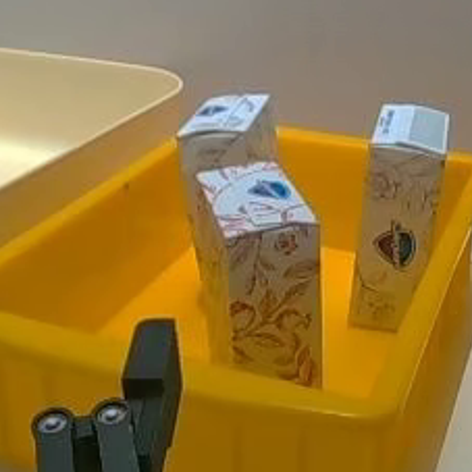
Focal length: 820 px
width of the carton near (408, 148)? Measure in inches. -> around 1.3 in
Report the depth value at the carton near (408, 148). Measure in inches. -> around 14.6 in
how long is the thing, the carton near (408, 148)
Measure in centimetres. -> around 11.2 cm
